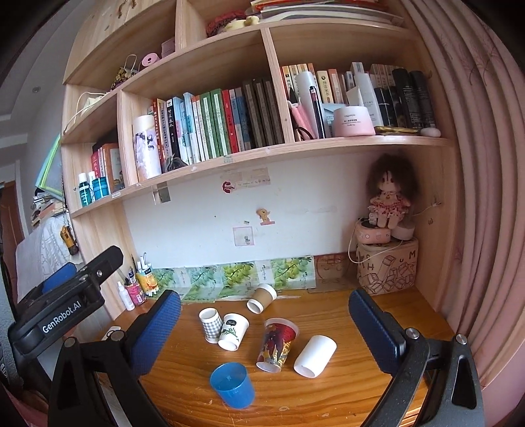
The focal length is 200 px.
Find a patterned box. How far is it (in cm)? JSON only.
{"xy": [387, 262], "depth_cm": 51.5}
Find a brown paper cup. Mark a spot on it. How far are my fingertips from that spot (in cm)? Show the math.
Where the fingertips would meet: at (267, 287), depth ≈ 12.9 cm
Brown paper cup: at (261, 297), depth ≈ 59.5 cm
Forward = object depth − fingertip depth = 59.5 − 12.9 = 46.6 cm
Right of the fingertips ≈ -1.3 cm
Down from the fingertips ≈ 16.2 cm
Straight-line distance = √(forward² + right² + down²) = √(46.6² + (-1.3)² + 16.2²) = 49.4 cm
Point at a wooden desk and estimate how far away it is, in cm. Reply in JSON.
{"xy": [196, 387], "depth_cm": 34.0}
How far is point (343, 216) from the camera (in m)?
0.639
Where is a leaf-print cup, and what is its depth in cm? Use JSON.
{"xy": [232, 331], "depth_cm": 45.7}
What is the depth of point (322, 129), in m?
0.326
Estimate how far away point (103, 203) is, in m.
0.425
